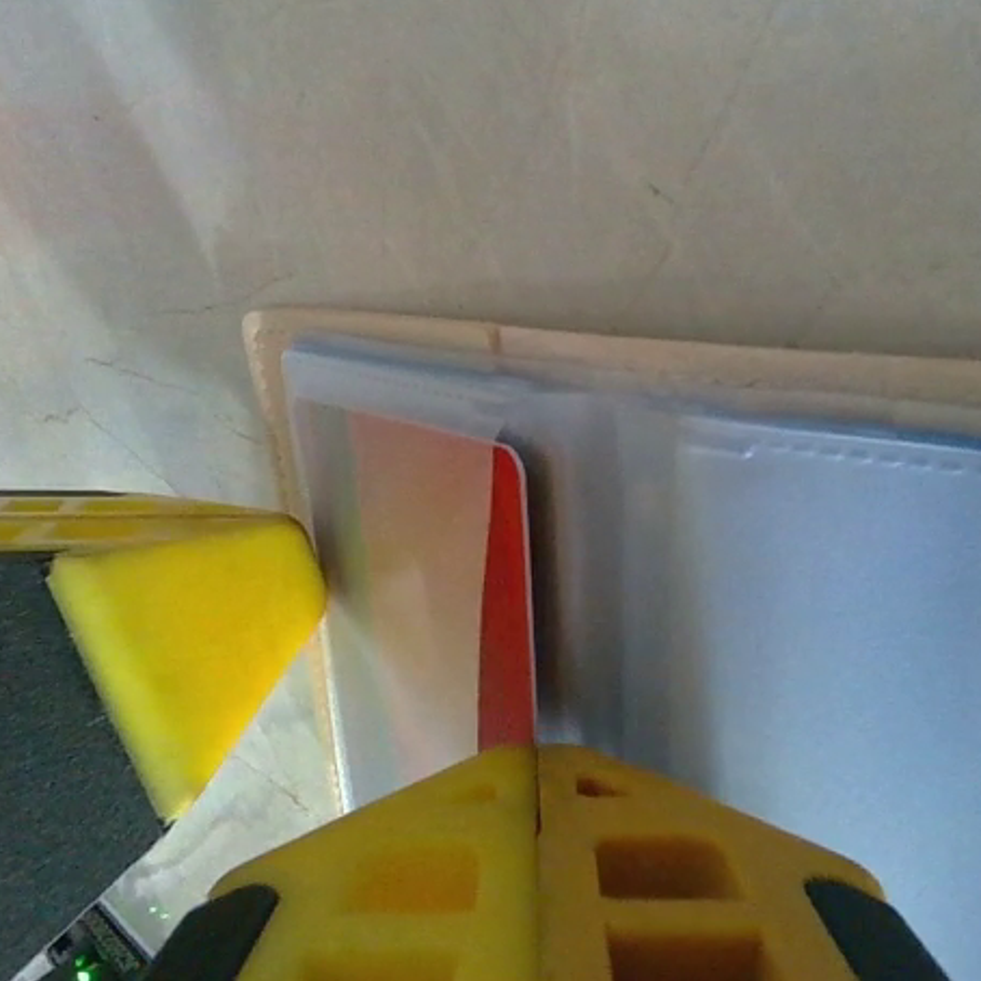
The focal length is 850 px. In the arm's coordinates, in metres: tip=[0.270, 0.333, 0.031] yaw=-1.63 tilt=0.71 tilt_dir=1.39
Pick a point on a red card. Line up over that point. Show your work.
Red card: at (508, 603)
Where the gripper would land: (620, 723)
Error right in the picture ≈ -0.010 m
Error up in the picture ≈ 0.016 m
Picture right, in the arm's axes = (cos(yaw), sin(yaw)) = (cos(-1.63), sin(-1.63)) = (-0.059, -0.998)
Picture up, in the arm's axes = (-sin(yaw), cos(yaw)) = (0.998, -0.059)
Move = error right × picture right + error up × picture up = -0.010 × (-0.059, -0.998) + 0.016 × (0.998, -0.059) = (0.017, 0.009) m
New position = tip + move = (0.270, 0.333) + (0.017, 0.009) = (0.287, 0.342) m
Length of the move = √(0.017² + 0.009²) = 0.019 m
Already lined up (within 0.02 m)? 0.019 < 0.02, so yes
